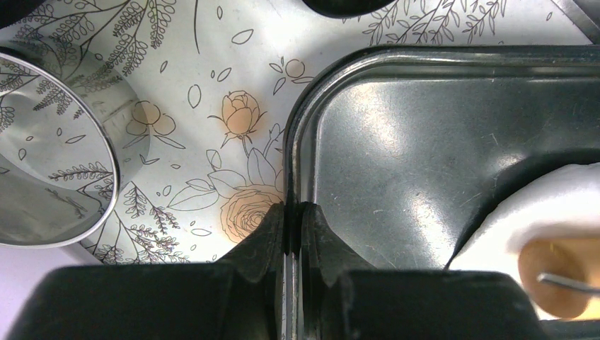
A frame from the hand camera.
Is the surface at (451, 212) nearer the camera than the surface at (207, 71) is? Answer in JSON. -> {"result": false}
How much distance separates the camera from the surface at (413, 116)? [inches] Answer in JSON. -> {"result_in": 5.4}
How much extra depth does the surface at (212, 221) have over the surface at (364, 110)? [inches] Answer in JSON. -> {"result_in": 0.9}
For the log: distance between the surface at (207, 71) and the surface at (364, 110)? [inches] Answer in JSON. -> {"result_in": 2.6}
